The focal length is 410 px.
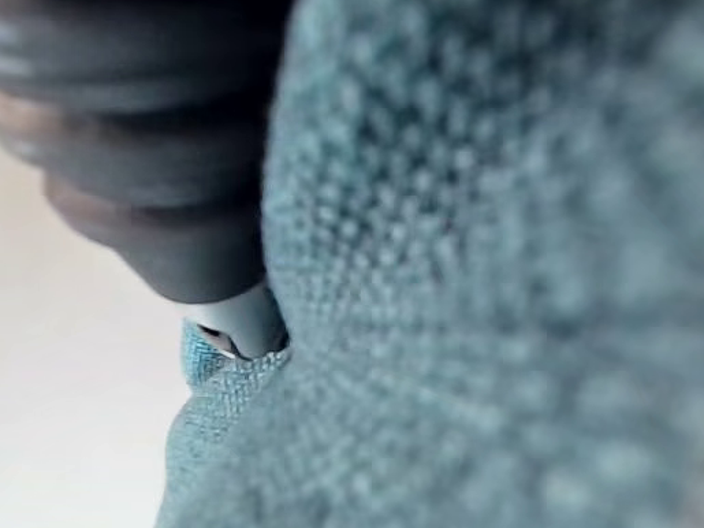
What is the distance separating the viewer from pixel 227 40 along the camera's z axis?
2.75 inches

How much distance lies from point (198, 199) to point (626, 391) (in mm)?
80

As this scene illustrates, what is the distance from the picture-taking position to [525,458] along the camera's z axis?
5.2cm

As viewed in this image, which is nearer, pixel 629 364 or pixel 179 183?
pixel 629 364

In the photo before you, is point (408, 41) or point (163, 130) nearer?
point (408, 41)

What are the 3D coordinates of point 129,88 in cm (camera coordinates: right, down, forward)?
(-3.8, -3.0, 7.2)

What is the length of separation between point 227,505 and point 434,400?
43 mm

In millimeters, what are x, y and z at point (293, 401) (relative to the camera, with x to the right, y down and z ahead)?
(-12, 27, 81)

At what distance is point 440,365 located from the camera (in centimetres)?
6.2

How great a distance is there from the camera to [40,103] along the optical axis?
7.2 cm

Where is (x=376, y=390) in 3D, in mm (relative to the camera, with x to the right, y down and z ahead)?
(4, 22, 69)

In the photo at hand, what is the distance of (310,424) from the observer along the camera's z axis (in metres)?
0.075

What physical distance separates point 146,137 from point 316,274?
0.040 metres

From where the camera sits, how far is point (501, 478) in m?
0.052

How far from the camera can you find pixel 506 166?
0.049 meters

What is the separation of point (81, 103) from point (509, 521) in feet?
0.297

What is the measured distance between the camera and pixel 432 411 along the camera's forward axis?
0.204 ft

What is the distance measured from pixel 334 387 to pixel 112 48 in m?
0.067

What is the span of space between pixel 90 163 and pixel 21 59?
18 mm

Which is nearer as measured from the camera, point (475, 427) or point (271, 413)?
point (475, 427)

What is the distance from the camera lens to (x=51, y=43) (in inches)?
2.50
